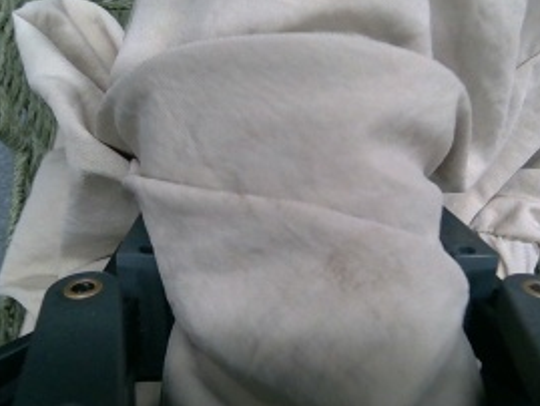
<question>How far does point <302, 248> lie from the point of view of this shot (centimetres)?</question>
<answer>7.0 centimetres.</answer>
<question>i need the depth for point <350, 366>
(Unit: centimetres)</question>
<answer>6.1 centimetres.</answer>
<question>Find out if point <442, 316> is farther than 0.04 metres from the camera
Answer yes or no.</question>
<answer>Yes.</answer>
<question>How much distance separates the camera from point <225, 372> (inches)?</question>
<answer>2.6 inches.</answer>
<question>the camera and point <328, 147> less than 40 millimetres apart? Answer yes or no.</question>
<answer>No.</answer>
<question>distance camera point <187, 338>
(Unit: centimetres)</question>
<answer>7.2 centimetres.</answer>
